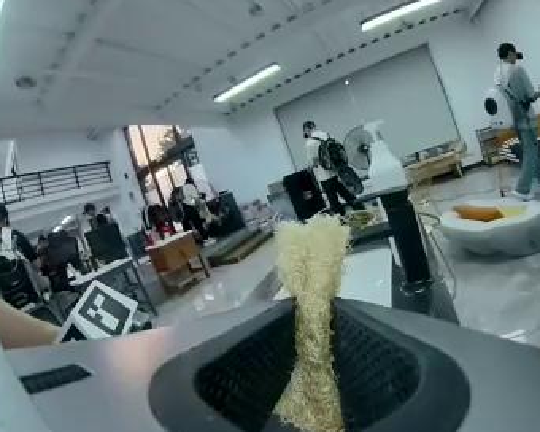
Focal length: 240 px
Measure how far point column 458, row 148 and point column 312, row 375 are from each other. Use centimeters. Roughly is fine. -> 485 cm
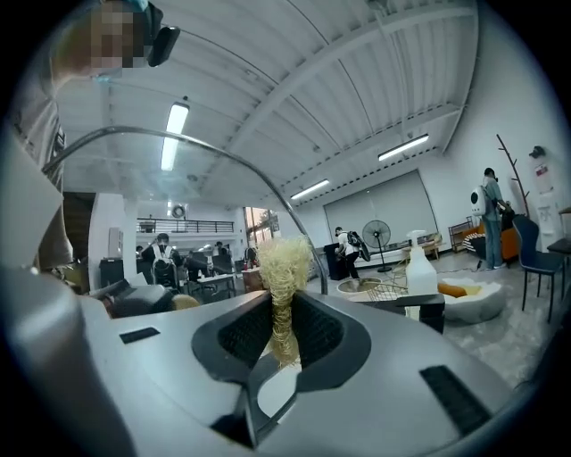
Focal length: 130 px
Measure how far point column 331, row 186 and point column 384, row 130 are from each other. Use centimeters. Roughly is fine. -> 256 cm
